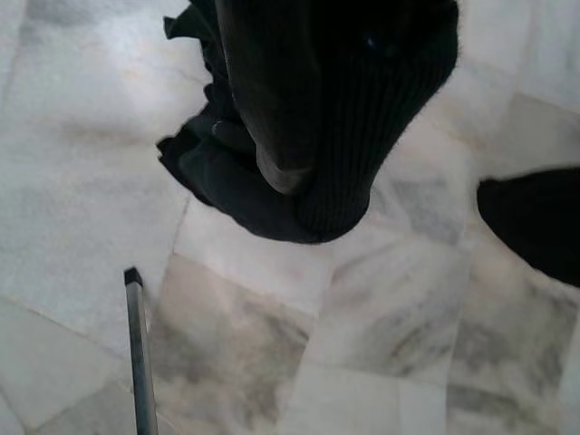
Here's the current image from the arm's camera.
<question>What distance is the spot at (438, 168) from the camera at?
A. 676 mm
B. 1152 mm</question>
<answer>A</answer>
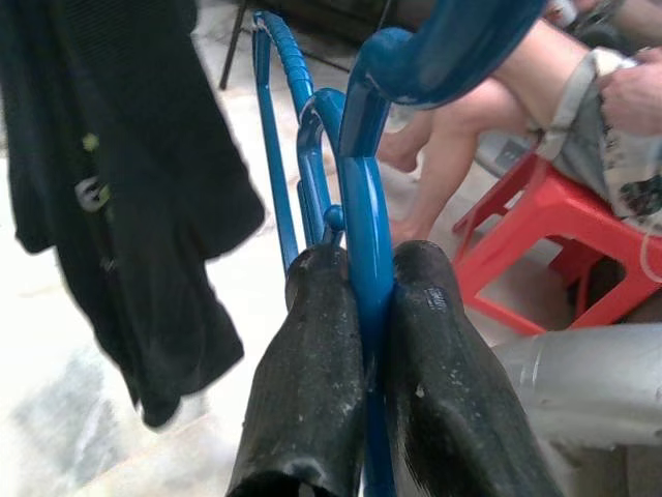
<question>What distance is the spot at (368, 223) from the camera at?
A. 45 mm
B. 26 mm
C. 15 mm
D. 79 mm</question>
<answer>D</answer>
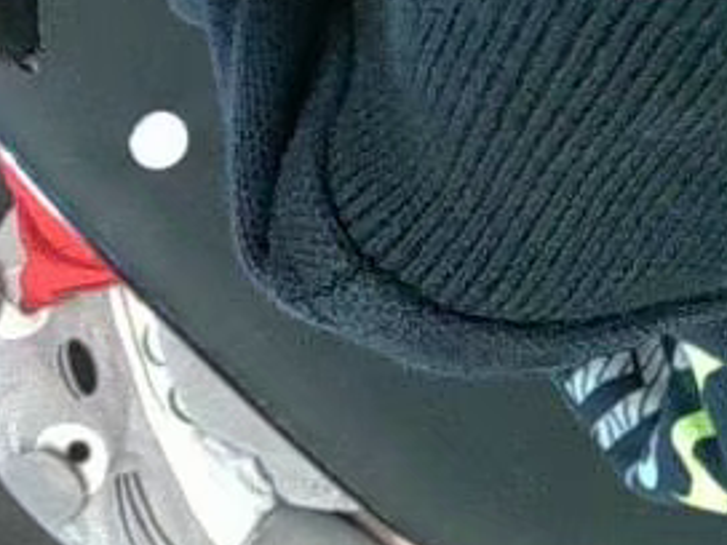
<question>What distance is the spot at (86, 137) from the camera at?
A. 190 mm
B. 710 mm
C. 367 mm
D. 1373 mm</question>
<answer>C</answer>
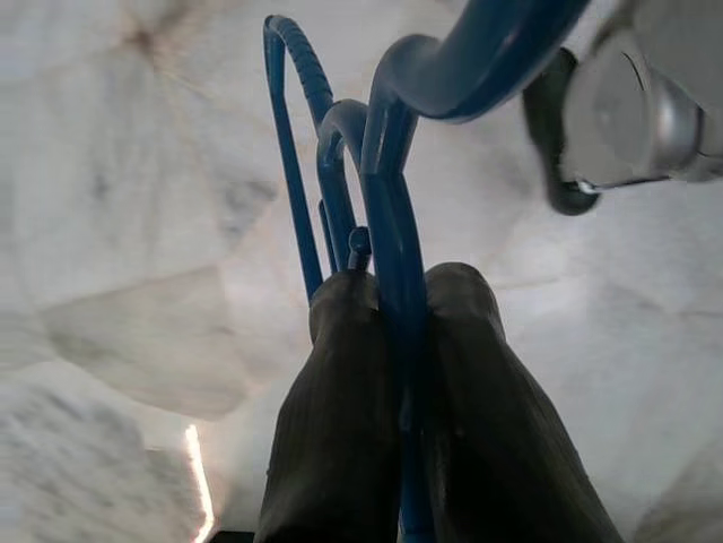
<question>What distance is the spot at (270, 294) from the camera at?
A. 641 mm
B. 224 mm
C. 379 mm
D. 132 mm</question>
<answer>A</answer>
